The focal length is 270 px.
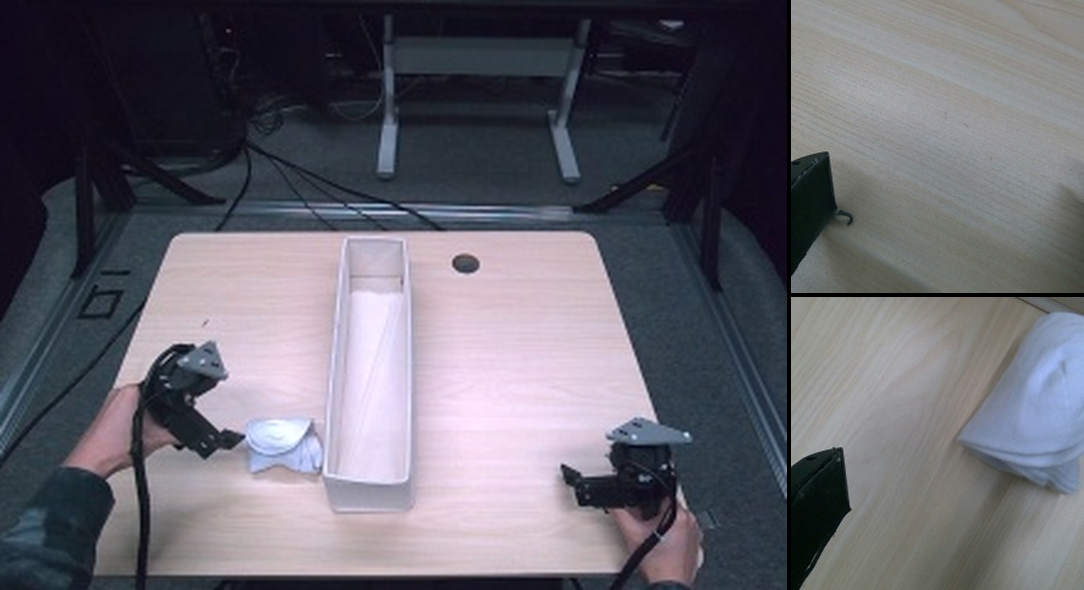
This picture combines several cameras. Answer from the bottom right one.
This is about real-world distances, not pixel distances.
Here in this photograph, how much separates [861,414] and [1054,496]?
13.7cm

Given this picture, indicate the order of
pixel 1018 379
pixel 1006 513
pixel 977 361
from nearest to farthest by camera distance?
pixel 1018 379
pixel 1006 513
pixel 977 361

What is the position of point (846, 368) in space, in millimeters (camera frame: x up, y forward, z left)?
(54, 193, 65)

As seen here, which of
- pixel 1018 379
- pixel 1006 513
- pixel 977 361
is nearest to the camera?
pixel 1018 379

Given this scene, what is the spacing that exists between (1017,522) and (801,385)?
0.175 meters

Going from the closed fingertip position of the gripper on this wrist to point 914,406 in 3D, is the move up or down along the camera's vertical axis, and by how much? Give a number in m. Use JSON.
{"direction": "up", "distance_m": 0.033}

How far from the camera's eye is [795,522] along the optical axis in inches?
2.58

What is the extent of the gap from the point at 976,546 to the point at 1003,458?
62mm

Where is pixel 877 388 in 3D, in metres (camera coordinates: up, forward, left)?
(0.039, 0.187, 0.042)

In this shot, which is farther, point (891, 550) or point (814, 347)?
point (814, 347)

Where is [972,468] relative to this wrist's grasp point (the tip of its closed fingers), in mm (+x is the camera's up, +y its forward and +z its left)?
(-9, 57, -7)

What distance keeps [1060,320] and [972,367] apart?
0.063 metres

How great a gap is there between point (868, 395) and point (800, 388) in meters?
0.051

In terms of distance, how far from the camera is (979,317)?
19.0cm

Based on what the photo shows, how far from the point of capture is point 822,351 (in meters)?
0.197

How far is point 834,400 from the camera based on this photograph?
18.9cm

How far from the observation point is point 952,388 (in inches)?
7.14

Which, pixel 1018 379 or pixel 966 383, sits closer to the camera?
pixel 1018 379

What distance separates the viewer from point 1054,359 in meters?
0.123

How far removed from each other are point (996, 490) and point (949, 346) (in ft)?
0.345

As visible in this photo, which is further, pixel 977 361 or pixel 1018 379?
pixel 977 361

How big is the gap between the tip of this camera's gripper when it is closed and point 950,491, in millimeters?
61

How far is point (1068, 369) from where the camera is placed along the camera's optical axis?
0.120 m

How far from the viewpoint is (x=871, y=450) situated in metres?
0.179

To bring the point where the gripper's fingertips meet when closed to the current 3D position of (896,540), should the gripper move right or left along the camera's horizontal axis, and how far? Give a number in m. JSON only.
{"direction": "left", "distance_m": 0.041}

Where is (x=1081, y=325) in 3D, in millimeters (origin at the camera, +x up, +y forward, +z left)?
(60, 129, -73)

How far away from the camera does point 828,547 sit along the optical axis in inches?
6.65
